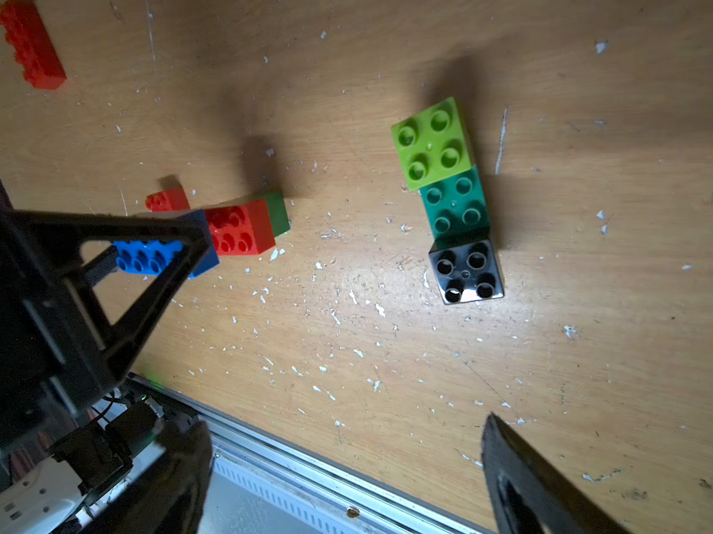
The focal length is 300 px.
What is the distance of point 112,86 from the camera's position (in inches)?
10.63

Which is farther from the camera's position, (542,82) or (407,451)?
(407,451)

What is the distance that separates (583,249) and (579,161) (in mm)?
44

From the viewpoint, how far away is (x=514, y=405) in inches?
8.66

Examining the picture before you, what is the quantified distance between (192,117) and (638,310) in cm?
32.9

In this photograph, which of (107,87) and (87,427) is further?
(87,427)

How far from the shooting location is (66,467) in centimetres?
34.2

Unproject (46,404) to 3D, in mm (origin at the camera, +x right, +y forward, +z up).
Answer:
(-103, 93, -43)

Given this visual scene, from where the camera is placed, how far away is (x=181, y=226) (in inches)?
5.59

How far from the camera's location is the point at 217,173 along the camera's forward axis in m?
0.255

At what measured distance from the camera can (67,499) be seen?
1.078 feet

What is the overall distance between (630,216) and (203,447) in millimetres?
207

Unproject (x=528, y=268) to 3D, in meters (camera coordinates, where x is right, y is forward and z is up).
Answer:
(0.101, 0.184, -0.001)

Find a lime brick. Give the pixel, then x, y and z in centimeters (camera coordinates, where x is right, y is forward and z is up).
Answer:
(431, 143), at (3.5, 14.4, 5.5)

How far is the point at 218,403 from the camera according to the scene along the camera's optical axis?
16.00 inches

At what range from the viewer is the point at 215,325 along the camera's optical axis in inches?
13.35

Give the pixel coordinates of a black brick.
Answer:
[467,270]

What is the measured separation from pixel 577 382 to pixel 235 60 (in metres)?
0.306

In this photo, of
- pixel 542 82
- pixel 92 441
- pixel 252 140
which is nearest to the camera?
pixel 542 82

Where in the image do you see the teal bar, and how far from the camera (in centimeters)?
(455,204), 16.8 centimeters
